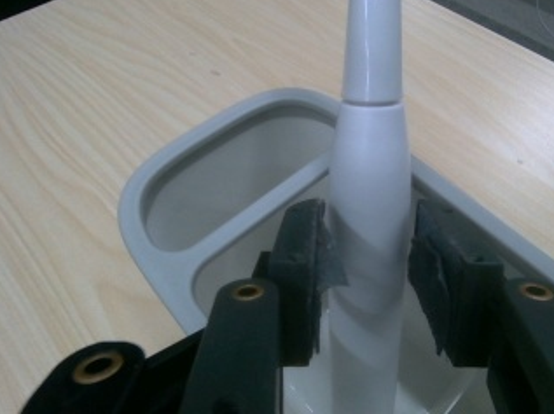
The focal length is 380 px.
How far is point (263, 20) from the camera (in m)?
0.333
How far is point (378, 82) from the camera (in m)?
0.085
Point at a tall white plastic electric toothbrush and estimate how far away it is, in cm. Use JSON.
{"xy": [371, 156], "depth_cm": 8.6}
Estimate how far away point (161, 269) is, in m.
0.094
